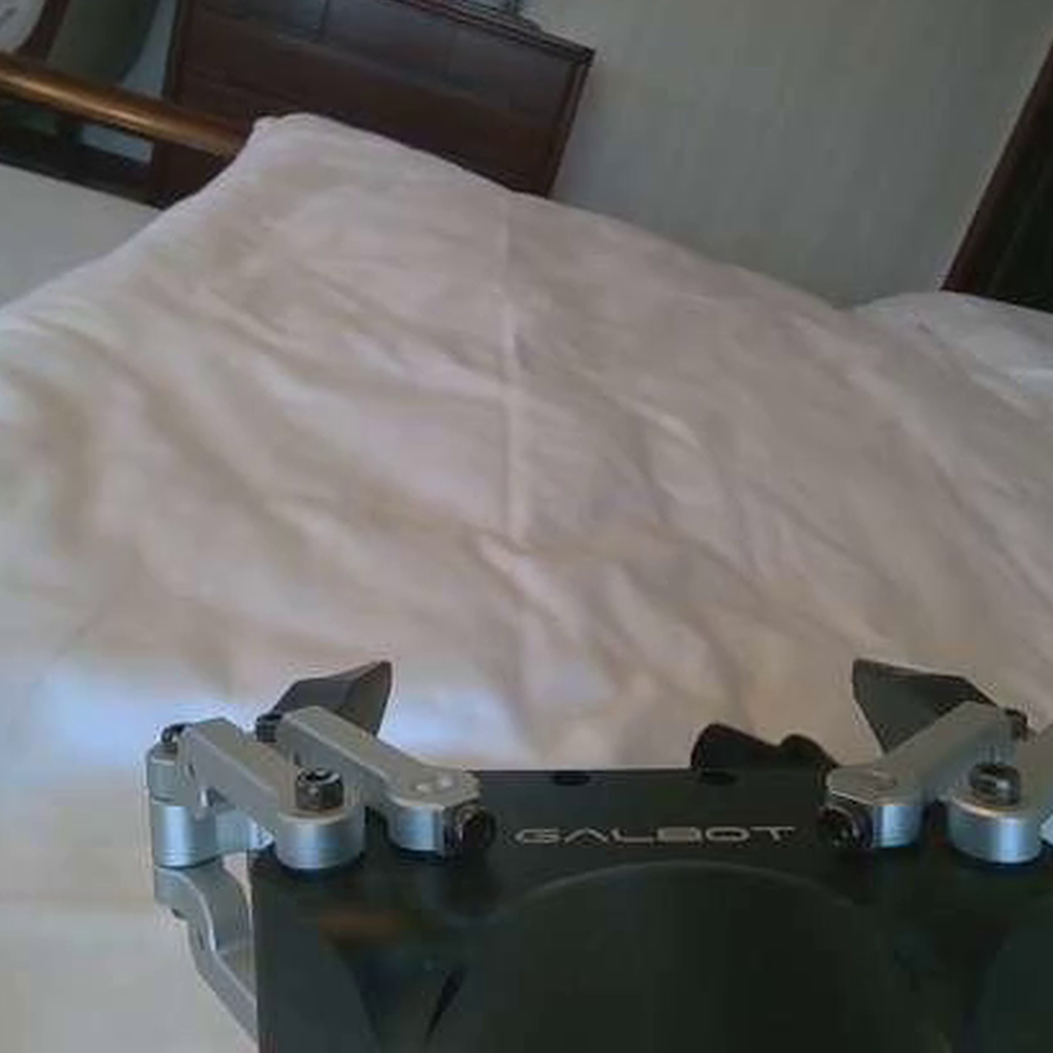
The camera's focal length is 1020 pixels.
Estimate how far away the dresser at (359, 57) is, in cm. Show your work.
Actual span: about 113.6 cm
Opposite edges: (177, 8), (574, 115)
Apparent span = sqrt((574 - 177)^2 + (115 - 8)^2) = 411 px
Distance = focal length * actual span / apparent span = 1020 * 113.6 / 411 = 281.9 cm
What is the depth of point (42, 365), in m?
0.478
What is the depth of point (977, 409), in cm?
104.2
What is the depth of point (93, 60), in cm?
279.8
